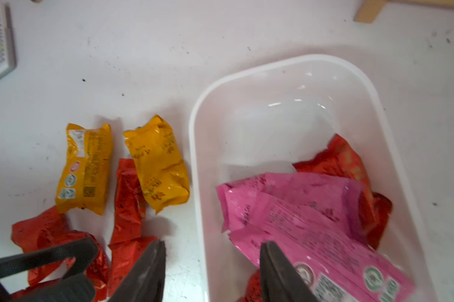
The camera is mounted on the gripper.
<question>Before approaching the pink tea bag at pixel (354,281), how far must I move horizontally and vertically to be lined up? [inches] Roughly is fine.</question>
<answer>right 4; down 2</answer>
